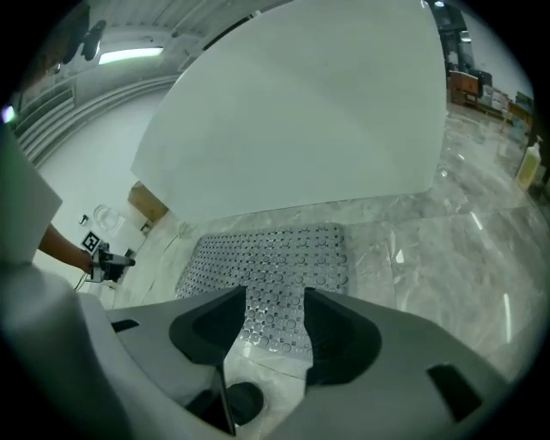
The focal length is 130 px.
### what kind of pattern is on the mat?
rows of small circles

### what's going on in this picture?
a wide fisheye view from a gripper shows a patterned grey mat on a shiny marbled floor, with a big white panel behind it and some clutter off to the right.

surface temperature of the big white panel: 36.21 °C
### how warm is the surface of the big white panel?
the panel's surface is at 36.21 °C.

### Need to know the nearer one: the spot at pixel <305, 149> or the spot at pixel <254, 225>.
the spot at pixel <305, 149>

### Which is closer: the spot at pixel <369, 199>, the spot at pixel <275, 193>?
the spot at pixel <369, 199>

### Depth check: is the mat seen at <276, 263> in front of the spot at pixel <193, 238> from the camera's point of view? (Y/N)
Y

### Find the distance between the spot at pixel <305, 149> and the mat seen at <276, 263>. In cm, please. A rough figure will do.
36 centimetres

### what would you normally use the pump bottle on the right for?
it's for dispensing a liquid such as soap or lotion.

